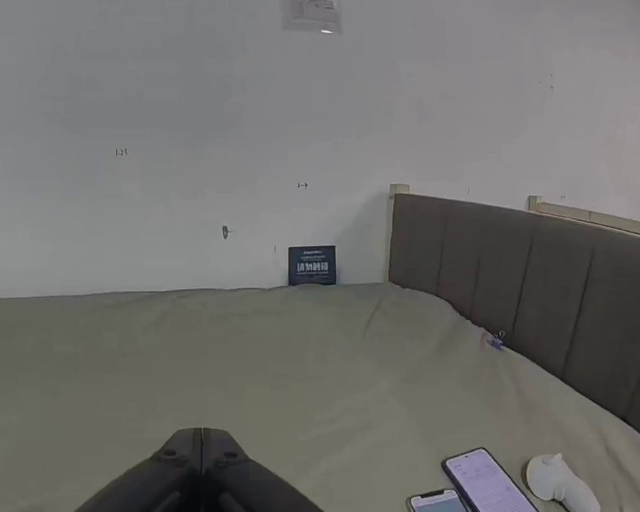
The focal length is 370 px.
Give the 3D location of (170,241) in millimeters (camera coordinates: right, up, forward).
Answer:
(-489, 50, 1163)

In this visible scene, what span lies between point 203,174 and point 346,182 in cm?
50.3

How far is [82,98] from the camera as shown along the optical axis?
0.970m

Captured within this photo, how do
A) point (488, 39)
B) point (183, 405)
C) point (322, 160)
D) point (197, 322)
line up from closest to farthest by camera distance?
point (183, 405), point (197, 322), point (322, 160), point (488, 39)

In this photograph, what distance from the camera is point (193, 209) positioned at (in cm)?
116.9

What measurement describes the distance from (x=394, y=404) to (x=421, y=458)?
0.124m

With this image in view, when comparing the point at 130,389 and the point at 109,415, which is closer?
the point at 109,415

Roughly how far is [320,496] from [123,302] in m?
0.828

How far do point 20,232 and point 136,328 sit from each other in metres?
0.648

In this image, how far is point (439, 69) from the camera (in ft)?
4.563

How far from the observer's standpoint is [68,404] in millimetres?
467

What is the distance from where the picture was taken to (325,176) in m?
1.306

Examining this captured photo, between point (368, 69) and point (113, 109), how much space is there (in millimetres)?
912

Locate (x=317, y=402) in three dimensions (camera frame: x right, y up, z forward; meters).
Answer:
(0.004, -0.236, 0.583)

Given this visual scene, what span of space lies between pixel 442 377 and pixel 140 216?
0.997m

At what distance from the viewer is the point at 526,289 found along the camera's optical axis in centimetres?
73.0

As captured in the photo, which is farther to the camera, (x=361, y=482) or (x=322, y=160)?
(x=322, y=160)

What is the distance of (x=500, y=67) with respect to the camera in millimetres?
1499

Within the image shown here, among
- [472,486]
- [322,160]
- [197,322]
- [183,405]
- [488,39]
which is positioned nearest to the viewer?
[472,486]

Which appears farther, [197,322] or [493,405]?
[197,322]

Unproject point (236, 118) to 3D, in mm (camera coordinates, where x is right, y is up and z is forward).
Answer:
(-256, 458, 1163)

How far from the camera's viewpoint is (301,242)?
1.322m

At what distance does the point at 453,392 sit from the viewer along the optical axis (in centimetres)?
61.4
